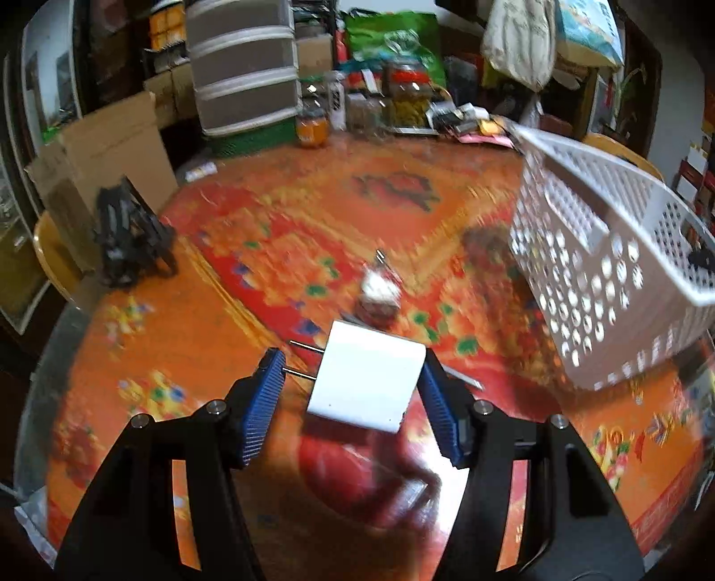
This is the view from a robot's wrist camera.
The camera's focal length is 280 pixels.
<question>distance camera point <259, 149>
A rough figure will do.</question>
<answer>516 millimeters</answer>
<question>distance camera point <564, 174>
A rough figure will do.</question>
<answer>125 millimeters</answer>
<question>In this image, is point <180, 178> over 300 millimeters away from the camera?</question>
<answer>yes</answer>
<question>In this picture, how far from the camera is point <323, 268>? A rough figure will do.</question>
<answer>251 millimeters</answer>
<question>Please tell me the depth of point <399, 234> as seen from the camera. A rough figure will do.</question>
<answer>283 millimeters</answer>
